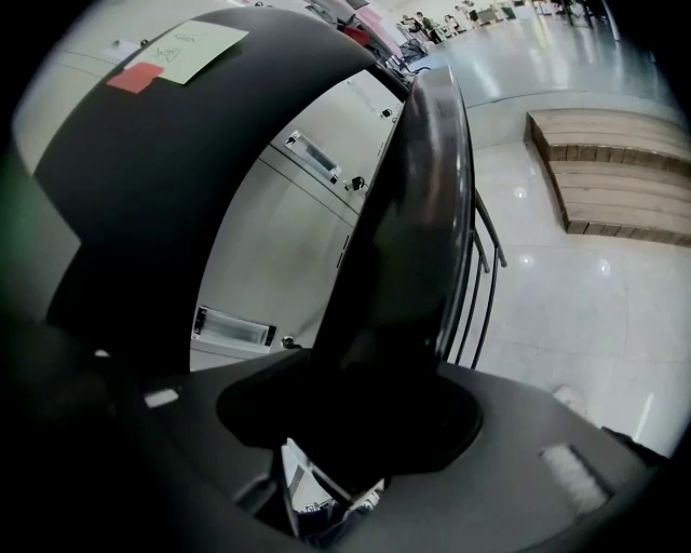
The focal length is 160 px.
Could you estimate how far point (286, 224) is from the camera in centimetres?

21.2

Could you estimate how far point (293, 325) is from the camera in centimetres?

22.8

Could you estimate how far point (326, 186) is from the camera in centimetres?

25.0

